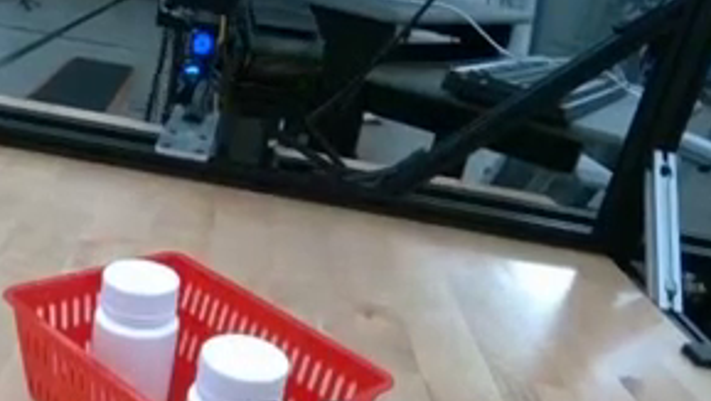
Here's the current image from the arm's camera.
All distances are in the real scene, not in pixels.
Give an estimate of the distance between pixel <456, 25> and pixel <426, 62>.
Answer:
11.1 cm
Quick one: depth of pixel <574, 84>?
Answer:
75.0 cm
What is the distance between the camera and pixel <495, 303>?
Answer:
62.1 cm
Please compute the straight-line distance between pixel <434, 266> and pixel <102, 200>.
Answer:
27.5 cm
Could you tell me how far apart pixel <532, 1> and pixel <495, 303> really are?
Answer:
147.0 cm
